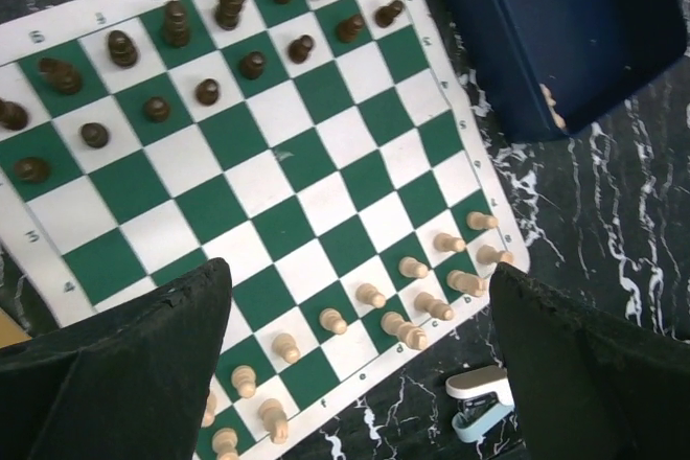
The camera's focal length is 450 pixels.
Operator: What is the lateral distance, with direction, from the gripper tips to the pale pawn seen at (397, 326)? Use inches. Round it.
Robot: 1 in to the right
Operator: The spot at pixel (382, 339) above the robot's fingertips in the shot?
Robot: no
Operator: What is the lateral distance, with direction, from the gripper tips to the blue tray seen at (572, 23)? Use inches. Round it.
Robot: 8 in to the right
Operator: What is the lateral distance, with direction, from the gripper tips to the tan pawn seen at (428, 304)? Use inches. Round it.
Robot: 2 in to the right
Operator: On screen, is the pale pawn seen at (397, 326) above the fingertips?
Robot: no
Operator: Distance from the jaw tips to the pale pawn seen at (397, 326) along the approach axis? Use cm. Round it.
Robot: about 7 cm
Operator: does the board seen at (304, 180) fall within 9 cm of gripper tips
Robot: no
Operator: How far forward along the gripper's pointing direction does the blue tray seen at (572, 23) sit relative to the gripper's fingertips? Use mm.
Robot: about 326 mm
